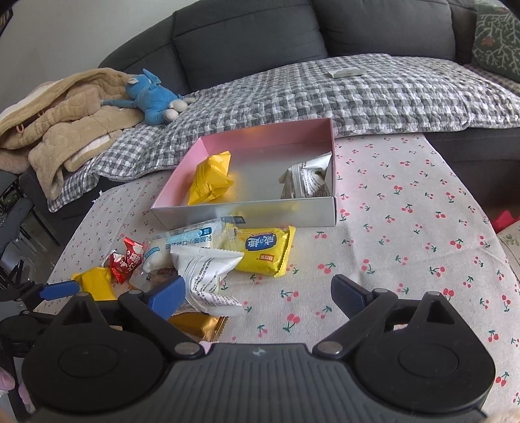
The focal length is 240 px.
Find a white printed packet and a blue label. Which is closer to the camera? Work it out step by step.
White printed packet: pixel (203, 267), depth ≈ 21.5 cm
Blue label: pixel (257, 243), depth ≈ 25.5 cm
Compare the depths: 21.5 < 25.5
Closer to the camera: white printed packet
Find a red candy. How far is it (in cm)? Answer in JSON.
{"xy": [122, 265], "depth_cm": 30.0}
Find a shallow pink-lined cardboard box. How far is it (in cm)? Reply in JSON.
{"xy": [262, 152], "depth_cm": 42.6}
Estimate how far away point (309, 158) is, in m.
0.374
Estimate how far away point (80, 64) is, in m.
0.970
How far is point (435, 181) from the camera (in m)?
0.268
